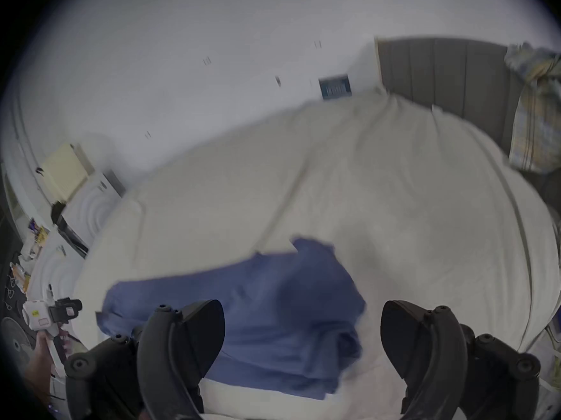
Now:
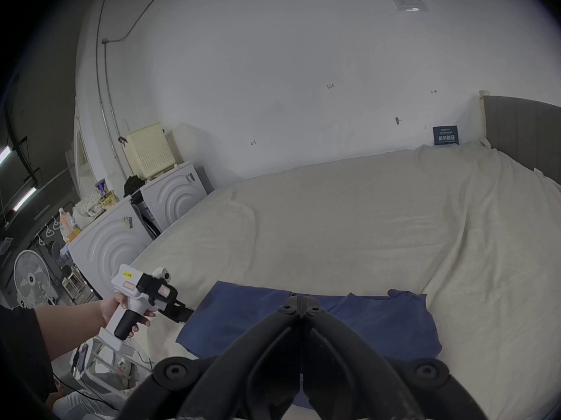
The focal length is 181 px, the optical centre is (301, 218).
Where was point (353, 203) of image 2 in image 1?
[209, 181]
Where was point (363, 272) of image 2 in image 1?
[193, 249]
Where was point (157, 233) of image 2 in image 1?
[86, 250]
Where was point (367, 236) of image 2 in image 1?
[206, 213]
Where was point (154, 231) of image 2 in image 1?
[84, 250]
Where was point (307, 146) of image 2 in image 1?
[194, 126]
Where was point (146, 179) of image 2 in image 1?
[66, 202]
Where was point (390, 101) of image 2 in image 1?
[269, 64]
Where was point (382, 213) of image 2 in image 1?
[226, 186]
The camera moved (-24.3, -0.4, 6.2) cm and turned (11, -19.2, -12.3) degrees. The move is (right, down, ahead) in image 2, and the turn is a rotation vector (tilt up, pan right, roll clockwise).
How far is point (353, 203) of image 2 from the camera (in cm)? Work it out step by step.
Same point in image 1: (209, 181)
Lens distortion: too large to triangulate
Depth ≈ 54.2 cm
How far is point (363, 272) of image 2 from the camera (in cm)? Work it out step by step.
Same point in image 1: (193, 249)
Lens distortion: too large to triangulate
Depth ≈ 32.5 cm
